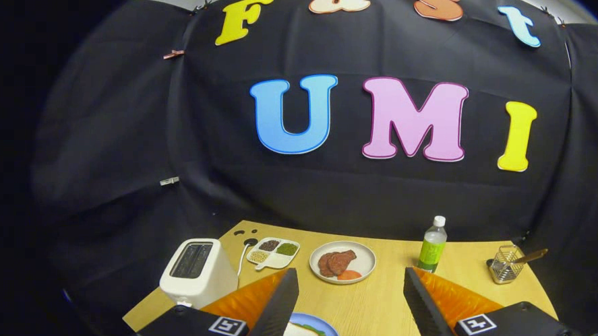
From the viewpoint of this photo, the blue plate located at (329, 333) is 13.1 in away.
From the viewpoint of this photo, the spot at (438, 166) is 24.5 in away.
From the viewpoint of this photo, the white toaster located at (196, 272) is 15.3 in away.
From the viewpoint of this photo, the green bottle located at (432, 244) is 17.7 in away.
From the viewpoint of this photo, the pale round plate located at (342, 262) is 22.9 in away.
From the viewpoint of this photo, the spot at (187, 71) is 36.0 in away.
